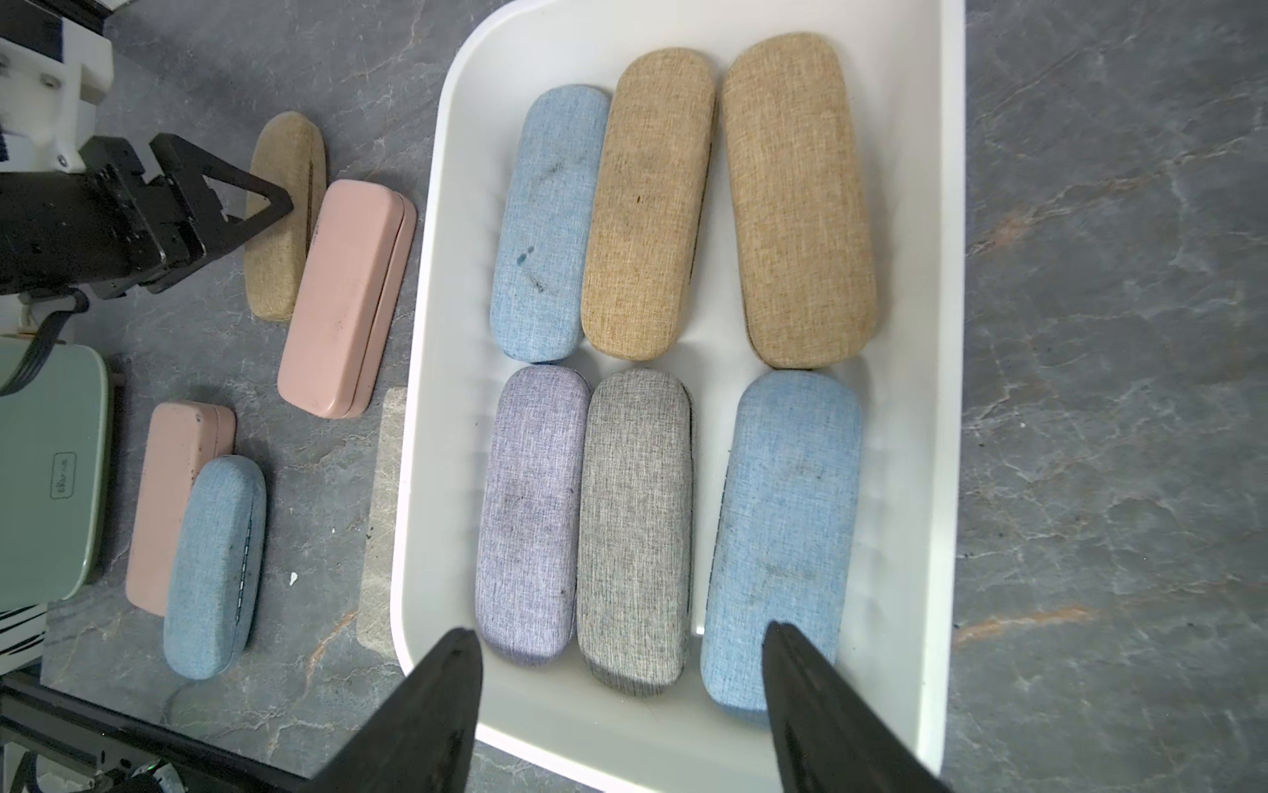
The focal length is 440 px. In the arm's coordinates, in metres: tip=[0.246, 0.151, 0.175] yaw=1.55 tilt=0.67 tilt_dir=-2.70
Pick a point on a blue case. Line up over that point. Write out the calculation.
Blue case: at (535, 309)
Spot straight below the gripper: (713, 541)
Error right in the image: about -0.100 m
Error up in the image: about 0.117 m
Image right, in the arm's axes = (cos(yaw), sin(yaw)) = (cos(1.55), sin(1.55)) = (0.021, 1.000)
Image up, in the arm's axes = (-sin(yaw), cos(yaw)) = (-1.000, 0.021)
Move = error right * image right + error up * image up = -0.100 * (0.021, 1.000) + 0.117 * (-1.000, 0.021) = (-0.119, -0.098) m
Goal = tip + move = (0.246, 0.151) + (-0.119, -0.098) = (0.127, 0.053) m
Length of the move = sqrt((-0.119)^2 + (-0.098)^2) = 0.154 m
Already lined up (within 0.02 m)? 0.154 >= 0.02, so no
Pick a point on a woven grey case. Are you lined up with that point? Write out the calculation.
Woven grey case: at (636, 472)
Spot straight below the gripper: (713, 541)
Error right in the image: about -0.037 m
Error up in the image: about 0.031 m
Image right, in the arm's axes = (cos(yaw), sin(yaw)) = (cos(1.55), sin(1.55)) = (0.021, 1.000)
Image up, in the arm's axes = (-sin(yaw), cos(yaw)) = (-1.000, 0.021)
Move = error right * image right + error up * image up = -0.037 * (0.021, 1.000) + 0.031 * (-1.000, 0.021) = (-0.032, -0.036) m
Goal = tip + move = (0.246, 0.151) + (-0.032, -0.036) = (0.214, 0.115) m
Length of the move = sqrt((-0.032)^2 + (-0.036)^2) = 0.048 m
Lined up (within 0.02 m)? 0.048 >= 0.02, so no
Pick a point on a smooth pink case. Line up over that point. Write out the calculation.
Smooth pink case: at (354, 271)
Spot straight below the gripper: (713, 541)
Error right in the image: about -0.251 m
Error up in the image: about 0.159 m
Image right, in the arm's axes = (cos(yaw), sin(yaw)) = (cos(1.55), sin(1.55)) = (0.021, 1.000)
Image up, in the arm's axes = (-sin(yaw), cos(yaw)) = (-1.000, 0.021)
Move = error right * image right + error up * image up = -0.251 * (0.021, 1.000) + 0.159 * (-1.000, 0.021) = (-0.164, -0.248) m
Goal = tip + move = (0.246, 0.151) + (-0.164, -0.248) = (0.082, -0.097) m
Length of the move = sqrt((-0.164)^2 + (-0.248)^2) = 0.297 m
Already lined up (within 0.02 m)? 0.297 >= 0.02, so no
